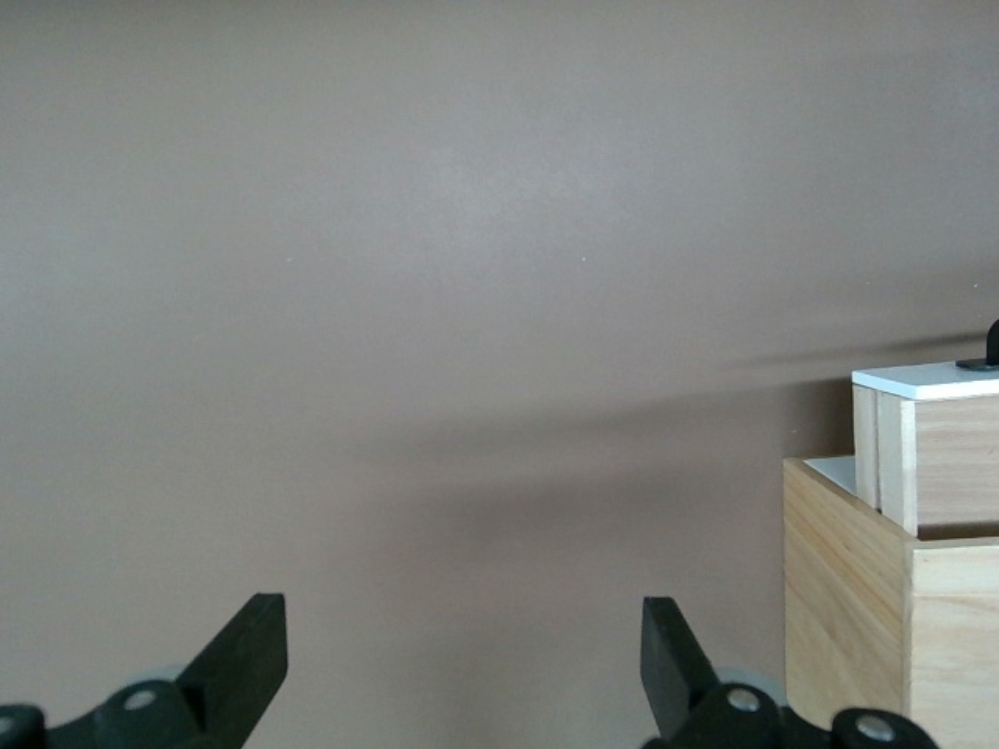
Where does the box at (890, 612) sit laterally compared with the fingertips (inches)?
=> I'd say 10.5 in right.
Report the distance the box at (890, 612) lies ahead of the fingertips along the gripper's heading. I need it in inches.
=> Roughly 8.9 in ahead of the tips.
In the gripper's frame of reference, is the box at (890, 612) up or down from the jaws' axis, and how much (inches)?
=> Move 4.4 in down.
